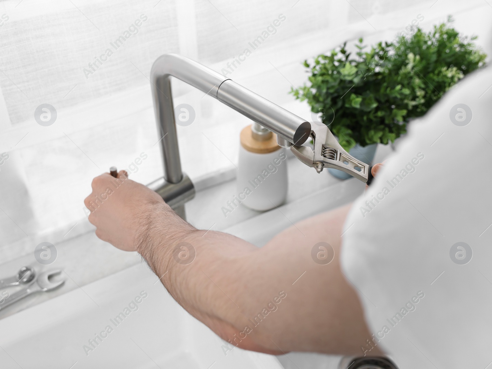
> Can you tell how far the blue plant pot at 358,155 is from the camera? A rough figure will do.
113 cm.
> Determine whether the soap dispenser at 262,169 is wider than 5.7 cm. True or false?
True.
> Which object, the metal tool at 330,155 or the soap dispenser at 262,169, has more distance to the camera?
The soap dispenser.
> Which of the chrome faucet at 246,107 and the green artificial plant at 387,83 is at the greater distance from the camera?
The green artificial plant.
> What is the maximum extent of the chrome faucet at 246,107? A rough figure will do.
25 cm.
